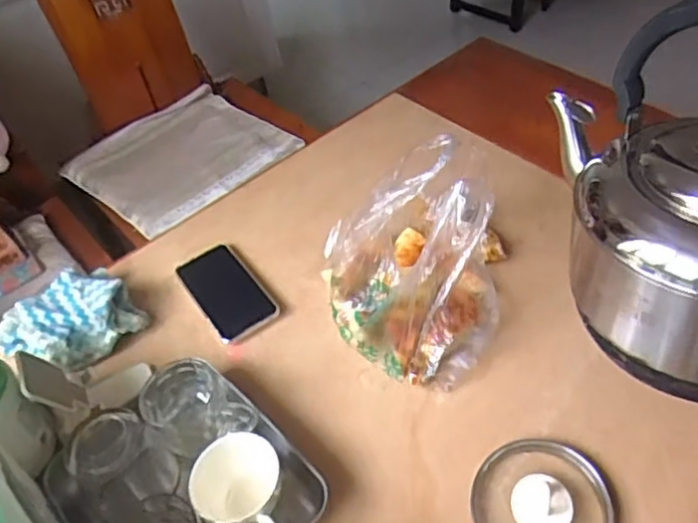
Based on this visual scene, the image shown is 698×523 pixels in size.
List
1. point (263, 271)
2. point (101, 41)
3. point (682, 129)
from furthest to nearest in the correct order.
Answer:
point (101, 41) → point (263, 271) → point (682, 129)

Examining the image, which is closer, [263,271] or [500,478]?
[500,478]

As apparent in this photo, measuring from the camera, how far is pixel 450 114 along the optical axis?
3.547 feet

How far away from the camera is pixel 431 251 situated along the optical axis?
66.0 cm

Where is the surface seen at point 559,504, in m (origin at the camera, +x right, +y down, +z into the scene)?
(0.206, 0.236, 0.622)

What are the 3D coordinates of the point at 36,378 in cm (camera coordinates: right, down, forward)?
(-32.8, 12.0, 72.0)

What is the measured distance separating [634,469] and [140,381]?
57.0cm

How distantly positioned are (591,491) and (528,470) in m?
0.065

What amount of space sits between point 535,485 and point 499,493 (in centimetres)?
4.2

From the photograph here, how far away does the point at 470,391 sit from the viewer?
2.427ft

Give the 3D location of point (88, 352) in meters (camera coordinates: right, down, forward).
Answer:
(-0.316, 0.108, 0.824)

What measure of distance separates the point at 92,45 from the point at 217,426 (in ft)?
3.976

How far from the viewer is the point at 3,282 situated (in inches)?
52.43

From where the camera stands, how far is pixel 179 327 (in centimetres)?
85.5

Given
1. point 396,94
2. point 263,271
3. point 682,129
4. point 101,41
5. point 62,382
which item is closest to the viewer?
point 682,129

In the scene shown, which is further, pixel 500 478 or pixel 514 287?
pixel 514 287

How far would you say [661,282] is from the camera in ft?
1.567

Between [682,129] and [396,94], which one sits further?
[396,94]

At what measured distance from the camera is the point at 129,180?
153.5cm

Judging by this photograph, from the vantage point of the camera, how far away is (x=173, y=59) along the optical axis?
1699 millimetres

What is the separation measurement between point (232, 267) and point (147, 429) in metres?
0.275

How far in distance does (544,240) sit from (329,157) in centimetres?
39.6

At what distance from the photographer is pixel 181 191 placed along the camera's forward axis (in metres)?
1.508
